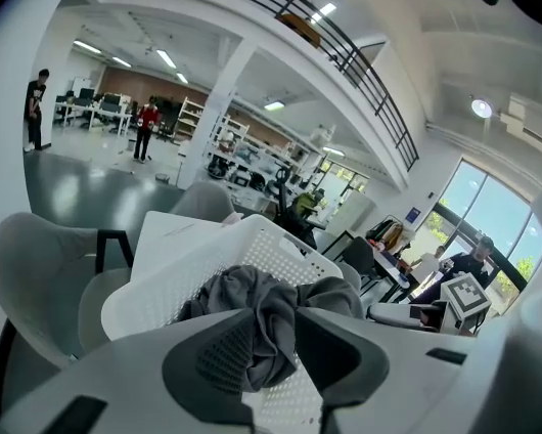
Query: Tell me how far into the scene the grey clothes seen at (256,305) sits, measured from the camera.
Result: 0.9 ft.
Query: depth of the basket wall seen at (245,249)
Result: 1.3 ft.
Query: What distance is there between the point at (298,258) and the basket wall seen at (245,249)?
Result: 0.5 ft.
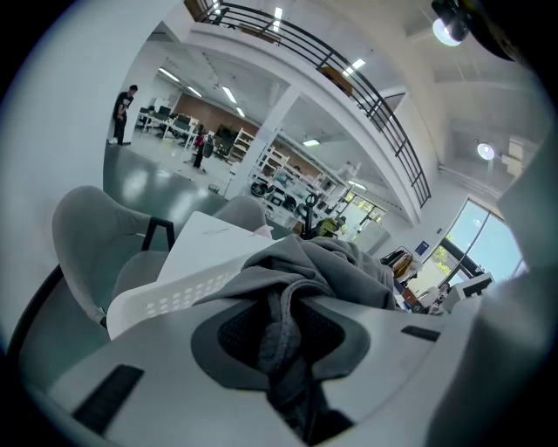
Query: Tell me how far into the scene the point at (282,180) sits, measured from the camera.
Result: 8.2 ft.
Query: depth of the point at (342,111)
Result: 6.0 ft.
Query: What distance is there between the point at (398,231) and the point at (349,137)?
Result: 13.3 ft.
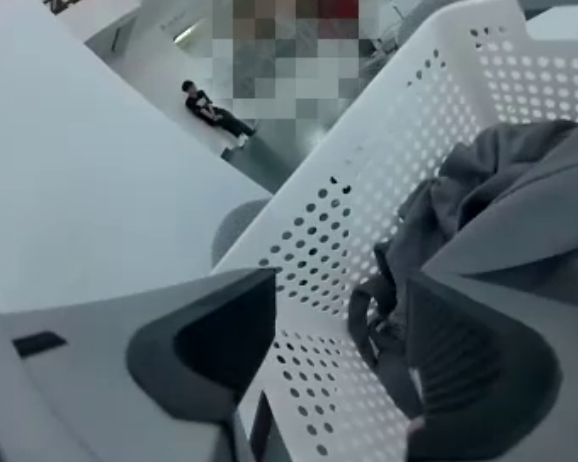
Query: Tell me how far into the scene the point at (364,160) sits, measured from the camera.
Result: 0.7 ft.
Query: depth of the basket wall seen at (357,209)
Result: 0.8 ft.
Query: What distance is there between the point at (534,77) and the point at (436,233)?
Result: 0.6 ft.
